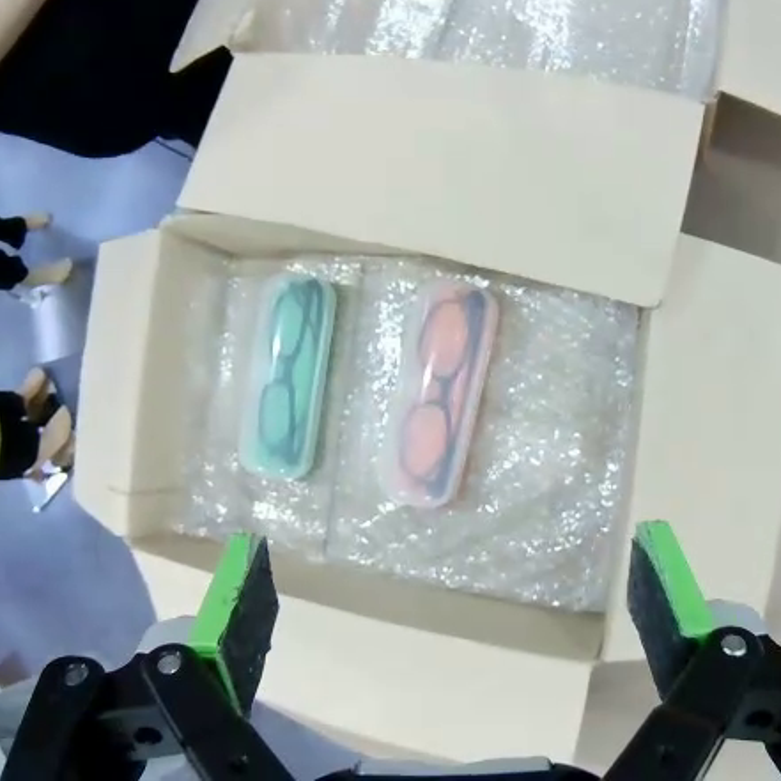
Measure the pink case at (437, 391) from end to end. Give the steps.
Actual size ~ 16.8 cm
Edges: (411, 503), (463, 284)
Size in pixels = sqrt((463 - 411)**2 + (503 - 284)**2) = 225 px
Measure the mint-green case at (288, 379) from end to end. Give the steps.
Actual size ~ 16.1 cm
Edges: (272, 475), (306, 277)
Size in pixels = sqrt((306 - 272)**2 + (475 - 277)**2) = 201 px
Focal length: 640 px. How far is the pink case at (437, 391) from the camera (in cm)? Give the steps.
Distance = focal length * actual size / size in pixels = 640 * 16.8 / 225 = 47.8 cm
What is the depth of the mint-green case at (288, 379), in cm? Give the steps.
Distance = focal length * actual size / size in pixels = 640 * 16.1 / 201 = 51.3 cm
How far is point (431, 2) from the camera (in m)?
0.490
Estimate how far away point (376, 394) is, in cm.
49.2
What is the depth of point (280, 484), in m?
0.513
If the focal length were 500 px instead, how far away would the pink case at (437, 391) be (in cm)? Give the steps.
Distance = focal length * actual size / size in pixels = 500 * 16.8 / 225 = 37.3 cm
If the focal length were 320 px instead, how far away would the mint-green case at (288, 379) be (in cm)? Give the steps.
Distance = focal length * actual size / size in pixels = 320 * 16.1 / 201 = 25.6 cm
